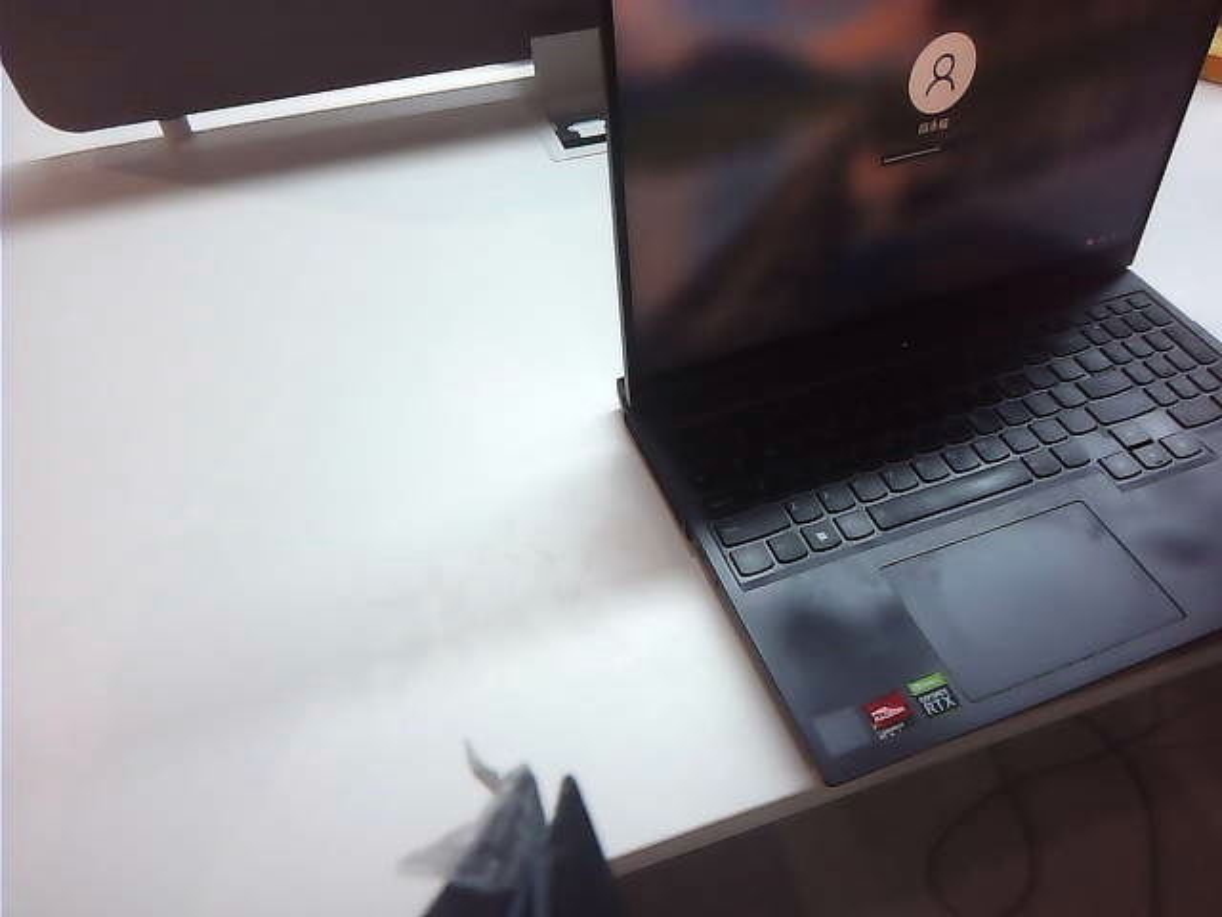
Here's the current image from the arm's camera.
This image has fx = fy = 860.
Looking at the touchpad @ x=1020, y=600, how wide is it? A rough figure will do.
7 cm
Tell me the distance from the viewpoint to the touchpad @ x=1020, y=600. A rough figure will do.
42 cm
